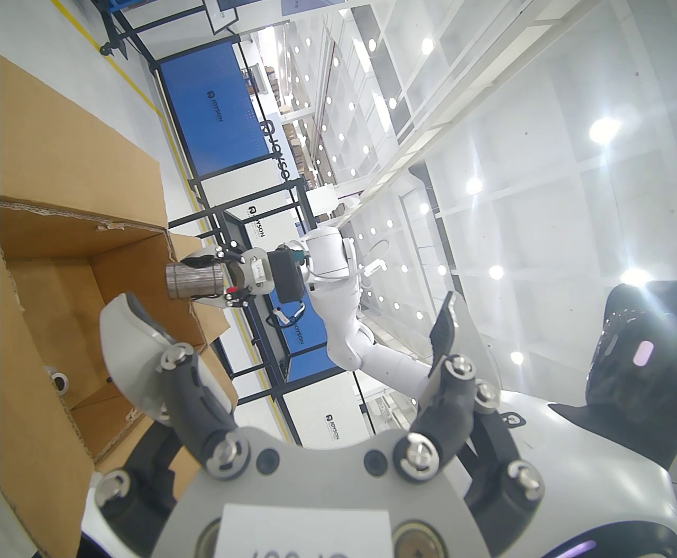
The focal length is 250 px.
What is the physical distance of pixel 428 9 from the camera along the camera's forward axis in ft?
10.002

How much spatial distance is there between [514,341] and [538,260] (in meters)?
1.427

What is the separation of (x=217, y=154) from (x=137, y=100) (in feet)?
3.089

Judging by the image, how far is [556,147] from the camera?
9.484 ft

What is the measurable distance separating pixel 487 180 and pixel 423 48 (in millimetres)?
2142

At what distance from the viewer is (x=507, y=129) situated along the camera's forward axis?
3390 mm

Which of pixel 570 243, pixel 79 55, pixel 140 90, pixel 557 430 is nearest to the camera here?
pixel 557 430

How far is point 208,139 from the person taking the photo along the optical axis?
9.959 ft

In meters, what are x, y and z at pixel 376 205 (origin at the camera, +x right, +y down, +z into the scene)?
(1.308, -1.918, 6.196)

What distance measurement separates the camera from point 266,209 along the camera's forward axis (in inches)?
124.74

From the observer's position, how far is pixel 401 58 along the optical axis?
3.713 meters

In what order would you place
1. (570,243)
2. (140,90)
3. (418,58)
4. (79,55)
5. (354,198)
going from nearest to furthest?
(79,55) < (140,90) < (570,243) < (418,58) < (354,198)

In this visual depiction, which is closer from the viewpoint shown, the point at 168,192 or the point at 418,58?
the point at 168,192

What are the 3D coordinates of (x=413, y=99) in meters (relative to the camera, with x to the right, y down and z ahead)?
(1.494, -3.070, 4.077)

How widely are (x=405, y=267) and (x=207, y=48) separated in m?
5.201

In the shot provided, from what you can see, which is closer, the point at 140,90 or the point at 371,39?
the point at 140,90

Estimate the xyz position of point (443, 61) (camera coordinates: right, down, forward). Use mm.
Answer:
(1690, -3134, 3360)

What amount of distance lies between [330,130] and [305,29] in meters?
1.880

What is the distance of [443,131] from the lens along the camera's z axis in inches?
165.95

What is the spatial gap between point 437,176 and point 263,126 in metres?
3.267

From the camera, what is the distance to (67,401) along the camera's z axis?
326 millimetres

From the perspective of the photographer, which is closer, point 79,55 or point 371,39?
point 79,55

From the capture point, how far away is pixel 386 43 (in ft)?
11.879
